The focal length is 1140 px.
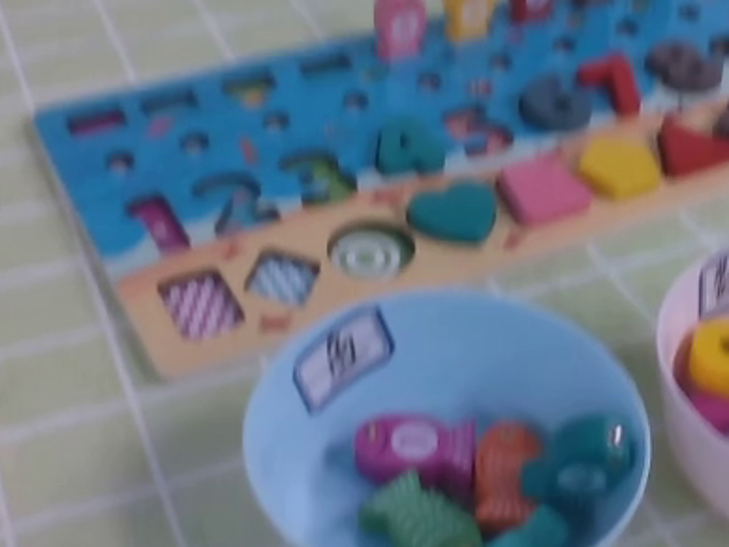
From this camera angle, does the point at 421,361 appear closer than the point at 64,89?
Yes

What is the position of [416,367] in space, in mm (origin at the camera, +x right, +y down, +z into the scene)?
(18, 32, 390)

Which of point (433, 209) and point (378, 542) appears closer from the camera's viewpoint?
point (378, 542)

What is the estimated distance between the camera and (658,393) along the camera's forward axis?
0.402 m

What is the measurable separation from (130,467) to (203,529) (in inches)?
1.43

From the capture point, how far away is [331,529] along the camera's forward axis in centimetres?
35.9

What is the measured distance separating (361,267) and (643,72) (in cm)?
19.2

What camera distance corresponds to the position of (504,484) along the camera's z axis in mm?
355

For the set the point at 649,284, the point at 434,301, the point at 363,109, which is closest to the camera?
the point at 434,301

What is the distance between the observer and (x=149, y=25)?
1.918 feet

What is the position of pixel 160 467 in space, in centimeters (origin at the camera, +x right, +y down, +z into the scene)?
(-6.7, 6.4, 38.2)

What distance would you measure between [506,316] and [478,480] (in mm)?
54

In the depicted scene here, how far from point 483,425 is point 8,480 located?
15.6cm

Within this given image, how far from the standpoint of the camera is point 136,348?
1.384 feet

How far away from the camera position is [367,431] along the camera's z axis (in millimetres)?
374

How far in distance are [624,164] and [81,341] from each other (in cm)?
23.2

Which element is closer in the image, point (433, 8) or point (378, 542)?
point (378, 542)

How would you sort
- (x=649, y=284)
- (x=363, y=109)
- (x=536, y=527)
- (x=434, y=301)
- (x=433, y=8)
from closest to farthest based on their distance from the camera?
(x=536, y=527), (x=434, y=301), (x=649, y=284), (x=363, y=109), (x=433, y=8)

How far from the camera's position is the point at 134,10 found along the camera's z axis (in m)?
0.595

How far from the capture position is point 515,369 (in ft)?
1.240

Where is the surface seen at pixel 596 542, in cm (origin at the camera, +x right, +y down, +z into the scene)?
(6.7, 7.8, 32.4)

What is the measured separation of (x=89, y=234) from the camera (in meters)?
0.462

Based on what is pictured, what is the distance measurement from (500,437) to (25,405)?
6.45 inches
